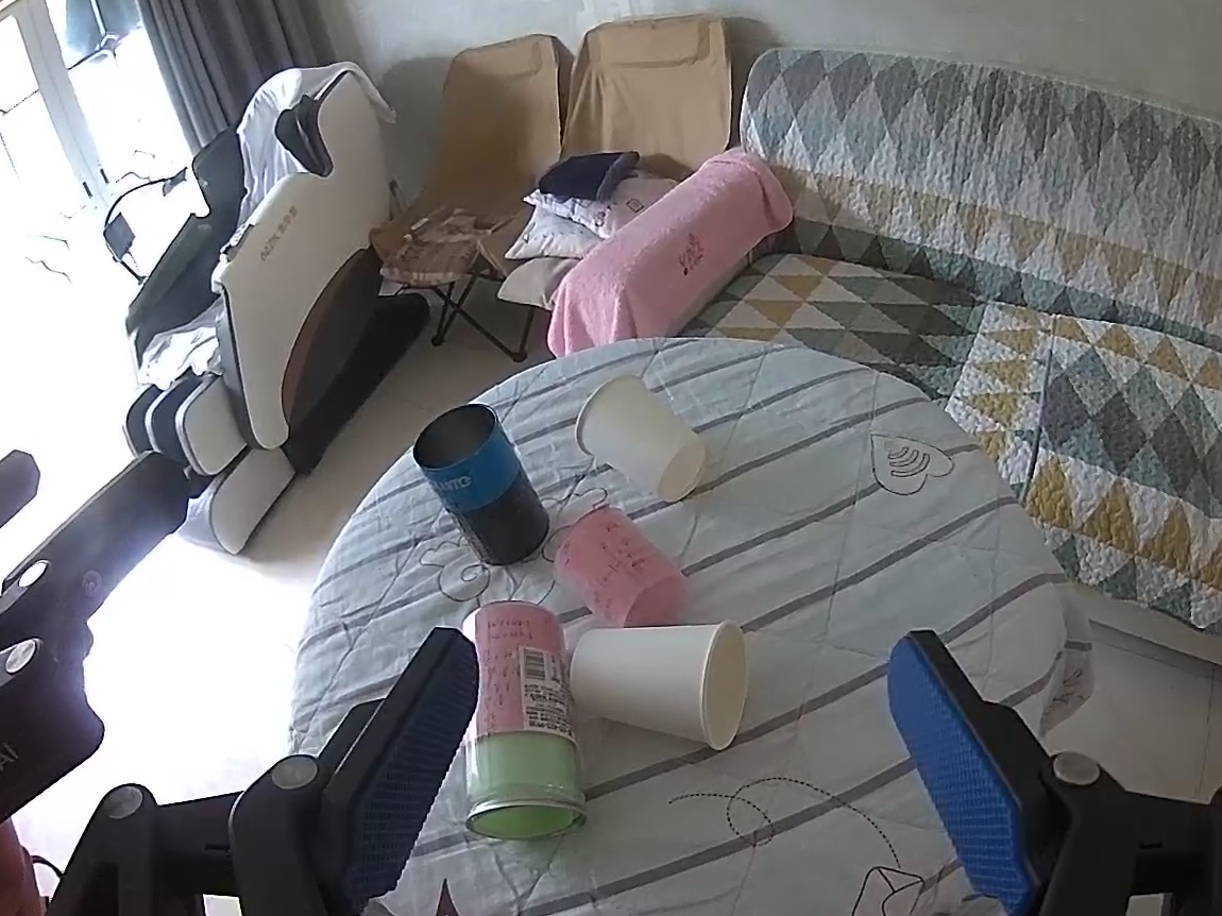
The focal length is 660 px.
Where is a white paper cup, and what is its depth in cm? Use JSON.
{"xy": [662, 682], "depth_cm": 33.3}
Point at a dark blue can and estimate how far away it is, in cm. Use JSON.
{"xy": [481, 497], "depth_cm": 42.5}
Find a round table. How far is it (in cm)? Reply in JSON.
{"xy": [798, 858], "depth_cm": 30.3}
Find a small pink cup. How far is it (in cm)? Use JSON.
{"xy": [616, 566], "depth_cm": 39.3}
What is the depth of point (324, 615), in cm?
46.8
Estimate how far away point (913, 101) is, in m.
1.12
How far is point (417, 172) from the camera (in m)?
2.32
